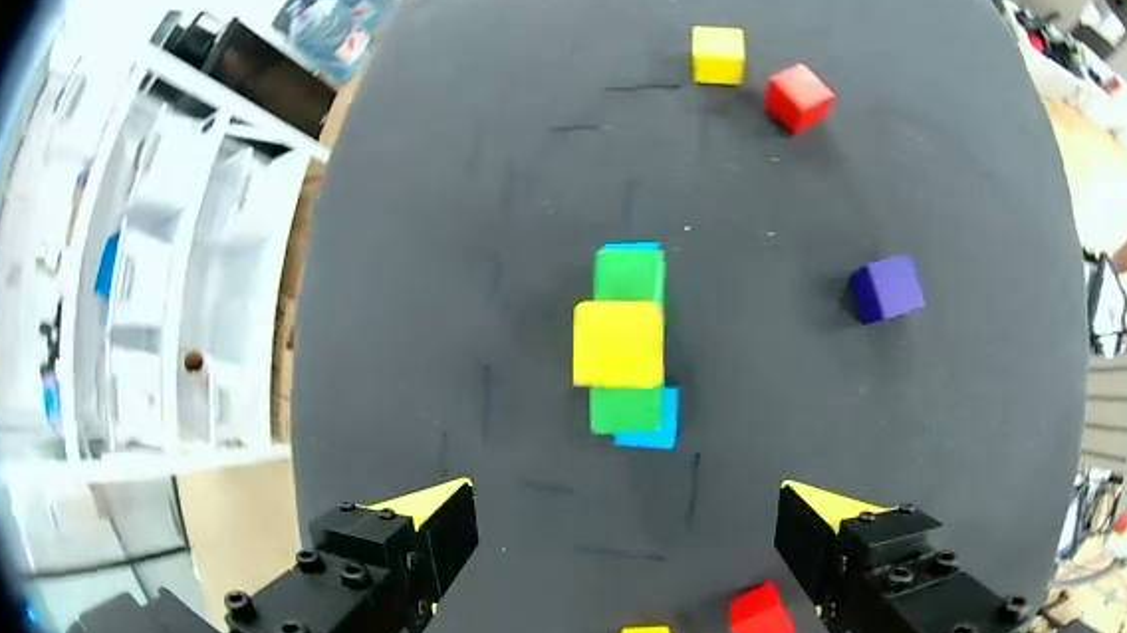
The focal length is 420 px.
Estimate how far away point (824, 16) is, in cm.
23.6
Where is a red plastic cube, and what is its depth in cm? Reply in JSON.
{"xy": [760, 624], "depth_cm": 18.2}
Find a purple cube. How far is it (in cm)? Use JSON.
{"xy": [885, 286], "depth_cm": 18.7}
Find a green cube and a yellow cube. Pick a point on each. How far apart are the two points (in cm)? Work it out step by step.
Green cube: pixel (620, 409), depth ≈ 17.6 cm
Yellow cube: pixel (616, 334), depth ≈ 15.1 cm
Offset in the image plane ≈ 3.2 cm
Depth offset = 17.6 - 15.1 = 2.5 cm
Distance = sqrt(offset in the image plane^2 + depth offset^2) = sqrt(3.2^2 + 2.5^2) = 4.1 cm
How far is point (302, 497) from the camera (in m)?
0.276
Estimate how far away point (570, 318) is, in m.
0.247
